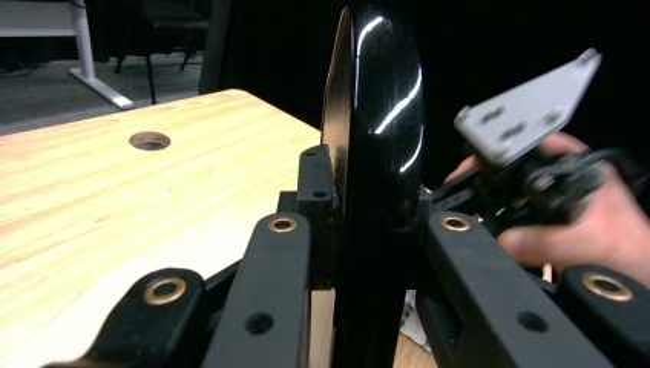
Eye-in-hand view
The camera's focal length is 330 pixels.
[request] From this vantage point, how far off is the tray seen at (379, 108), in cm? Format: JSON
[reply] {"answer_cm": 7.2}
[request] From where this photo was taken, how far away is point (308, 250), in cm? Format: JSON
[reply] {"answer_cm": 6.8}
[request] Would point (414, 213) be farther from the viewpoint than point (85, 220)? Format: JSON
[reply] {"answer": false}
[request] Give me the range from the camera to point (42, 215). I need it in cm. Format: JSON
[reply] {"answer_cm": 30.2}
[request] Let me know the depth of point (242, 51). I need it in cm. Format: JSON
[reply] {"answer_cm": 145.4}
